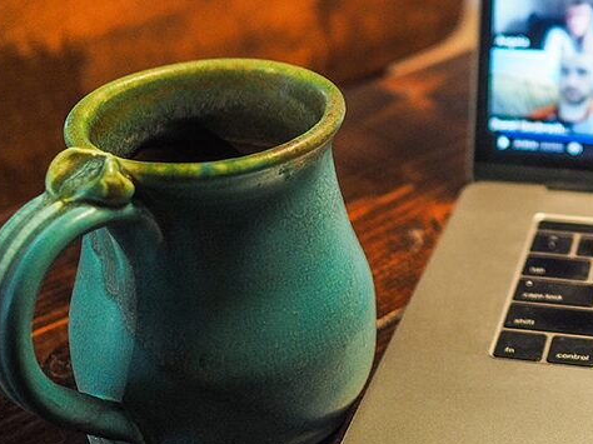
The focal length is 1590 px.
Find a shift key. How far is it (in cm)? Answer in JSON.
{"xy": [561, 320], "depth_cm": 56.8}
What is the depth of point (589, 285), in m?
0.59
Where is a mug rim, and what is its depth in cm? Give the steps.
Location: (210, 168)
Edges: (63, 125), (343, 115)
Size in pixels = √((343 - 63)² + (125 - 115)²) = 280 px
Physical size ≈ 8.4 cm
Distance = focal length × physical size / size in pixels = 1590 × 8.4 / 280 = 47.7 cm
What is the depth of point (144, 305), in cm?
47.3
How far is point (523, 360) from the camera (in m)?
0.55
